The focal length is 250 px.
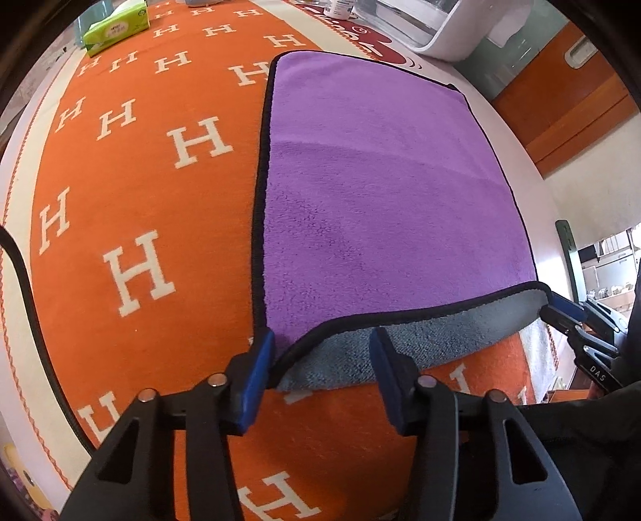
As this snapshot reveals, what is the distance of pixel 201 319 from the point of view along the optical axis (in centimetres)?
12.9

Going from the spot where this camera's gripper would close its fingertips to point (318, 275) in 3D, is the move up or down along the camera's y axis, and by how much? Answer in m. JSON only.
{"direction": "up", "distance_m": 0.033}

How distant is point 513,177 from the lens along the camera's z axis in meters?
0.250

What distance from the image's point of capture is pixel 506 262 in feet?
0.632

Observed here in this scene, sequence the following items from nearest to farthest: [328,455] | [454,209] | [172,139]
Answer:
1. [328,455]
2. [172,139]
3. [454,209]

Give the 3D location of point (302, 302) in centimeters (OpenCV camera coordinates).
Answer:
(-1.0, 1.8, 14.0)

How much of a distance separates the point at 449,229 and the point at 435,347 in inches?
3.86

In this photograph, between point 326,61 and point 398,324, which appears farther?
point 326,61

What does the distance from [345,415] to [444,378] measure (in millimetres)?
80

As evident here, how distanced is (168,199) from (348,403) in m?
0.177

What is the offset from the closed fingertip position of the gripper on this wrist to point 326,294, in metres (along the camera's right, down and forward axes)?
(0.004, -0.021, 0.014)

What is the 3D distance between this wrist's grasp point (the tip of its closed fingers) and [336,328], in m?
0.014

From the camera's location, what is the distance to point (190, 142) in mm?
154

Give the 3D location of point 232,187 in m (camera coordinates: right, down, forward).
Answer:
(-0.059, -0.057, 0.152)

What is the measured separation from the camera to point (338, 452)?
12.6 centimetres

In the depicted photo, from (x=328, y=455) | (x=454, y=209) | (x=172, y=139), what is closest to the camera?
(x=328, y=455)

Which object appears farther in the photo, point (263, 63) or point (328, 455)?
point (263, 63)

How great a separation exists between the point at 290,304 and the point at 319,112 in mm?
162

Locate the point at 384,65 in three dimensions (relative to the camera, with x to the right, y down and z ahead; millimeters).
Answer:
(88, -276, 234)

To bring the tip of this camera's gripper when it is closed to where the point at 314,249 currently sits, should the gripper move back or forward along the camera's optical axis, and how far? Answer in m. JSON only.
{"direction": "forward", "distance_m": 0.019}

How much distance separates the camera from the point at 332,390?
136 millimetres

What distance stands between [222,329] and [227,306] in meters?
0.013

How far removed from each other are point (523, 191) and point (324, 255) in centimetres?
32.5

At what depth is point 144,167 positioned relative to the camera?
141 mm

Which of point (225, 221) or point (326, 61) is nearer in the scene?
point (225, 221)

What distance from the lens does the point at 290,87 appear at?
0.601 ft

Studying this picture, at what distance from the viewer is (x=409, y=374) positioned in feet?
0.253
